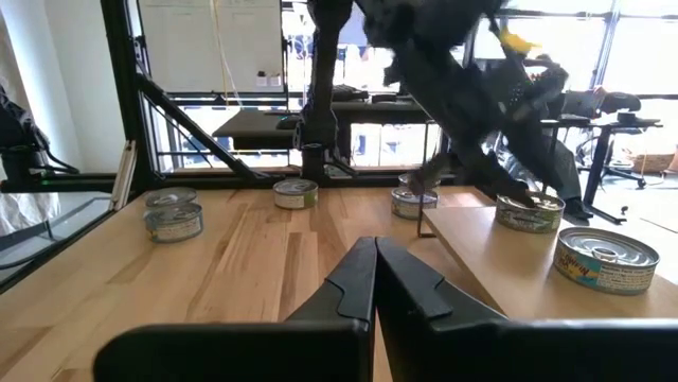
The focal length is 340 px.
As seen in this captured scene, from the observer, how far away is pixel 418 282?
2.89 inches

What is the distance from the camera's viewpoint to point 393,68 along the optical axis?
0.37 metres

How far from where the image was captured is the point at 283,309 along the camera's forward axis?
374 mm

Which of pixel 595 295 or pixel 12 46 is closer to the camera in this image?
pixel 595 295

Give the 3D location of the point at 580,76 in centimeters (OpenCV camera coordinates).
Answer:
(242.4, -119.6, 353.4)

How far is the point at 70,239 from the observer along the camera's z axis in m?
0.52

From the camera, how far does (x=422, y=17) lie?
316 mm

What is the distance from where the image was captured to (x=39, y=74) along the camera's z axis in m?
2.74

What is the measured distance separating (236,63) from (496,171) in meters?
3.58

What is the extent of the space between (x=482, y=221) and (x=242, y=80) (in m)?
3.44

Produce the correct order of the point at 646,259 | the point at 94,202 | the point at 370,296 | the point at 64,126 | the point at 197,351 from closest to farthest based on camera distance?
the point at 197,351, the point at 370,296, the point at 646,259, the point at 94,202, the point at 64,126

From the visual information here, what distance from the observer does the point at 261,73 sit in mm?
3449

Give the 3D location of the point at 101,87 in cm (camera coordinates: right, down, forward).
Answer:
(-220.2, -94.2, 306.2)

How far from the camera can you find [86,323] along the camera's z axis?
1.136 ft

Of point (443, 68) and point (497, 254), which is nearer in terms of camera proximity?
point (443, 68)

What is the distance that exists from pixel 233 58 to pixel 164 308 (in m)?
3.50

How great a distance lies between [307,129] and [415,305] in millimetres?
662

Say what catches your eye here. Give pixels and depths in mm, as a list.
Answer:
- board (493, 260): 393 mm
